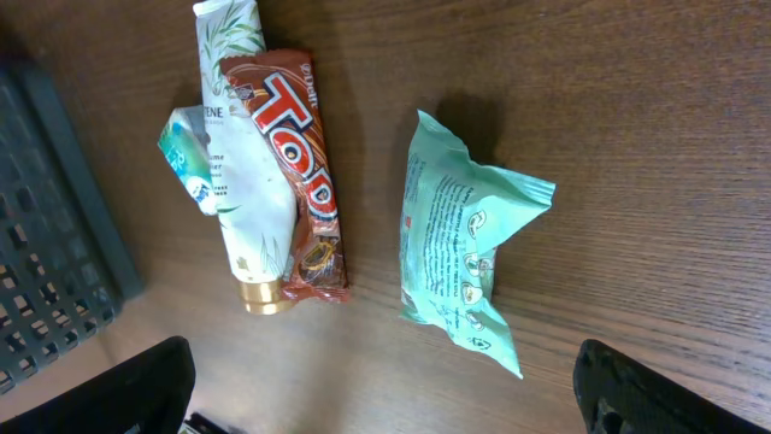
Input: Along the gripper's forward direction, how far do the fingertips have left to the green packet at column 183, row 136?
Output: about 213mm
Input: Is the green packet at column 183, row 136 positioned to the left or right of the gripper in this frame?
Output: left
